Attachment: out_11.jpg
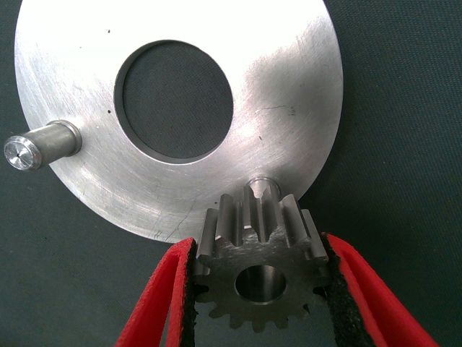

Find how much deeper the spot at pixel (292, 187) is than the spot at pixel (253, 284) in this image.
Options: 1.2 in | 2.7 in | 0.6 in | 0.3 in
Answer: 1.2 in
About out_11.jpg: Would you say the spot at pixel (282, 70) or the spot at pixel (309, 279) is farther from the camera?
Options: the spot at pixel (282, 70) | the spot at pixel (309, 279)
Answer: the spot at pixel (282, 70)
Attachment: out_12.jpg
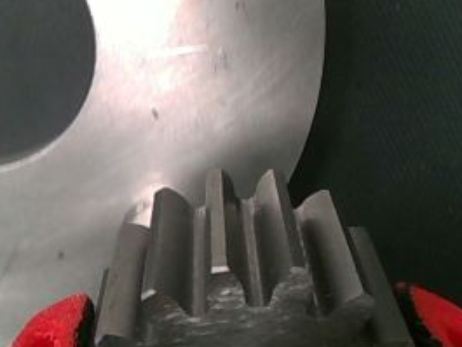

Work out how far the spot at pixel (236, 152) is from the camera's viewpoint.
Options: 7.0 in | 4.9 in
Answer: 4.9 in
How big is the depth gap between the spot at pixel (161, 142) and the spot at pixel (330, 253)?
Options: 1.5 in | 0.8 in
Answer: 1.5 in
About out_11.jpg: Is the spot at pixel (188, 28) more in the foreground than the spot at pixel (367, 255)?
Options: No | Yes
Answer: Yes
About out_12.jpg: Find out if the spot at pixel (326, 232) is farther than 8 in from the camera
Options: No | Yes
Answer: No
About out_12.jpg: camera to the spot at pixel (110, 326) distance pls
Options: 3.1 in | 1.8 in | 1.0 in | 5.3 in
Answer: 3.1 in
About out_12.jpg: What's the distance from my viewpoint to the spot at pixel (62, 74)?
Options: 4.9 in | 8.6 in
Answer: 4.9 in
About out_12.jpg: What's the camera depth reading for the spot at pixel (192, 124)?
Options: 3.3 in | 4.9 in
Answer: 4.9 in
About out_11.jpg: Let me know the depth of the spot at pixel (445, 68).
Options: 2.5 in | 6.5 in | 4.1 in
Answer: 4.1 in
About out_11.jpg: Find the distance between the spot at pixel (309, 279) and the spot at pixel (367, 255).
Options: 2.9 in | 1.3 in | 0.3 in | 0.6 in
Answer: 2.9 in
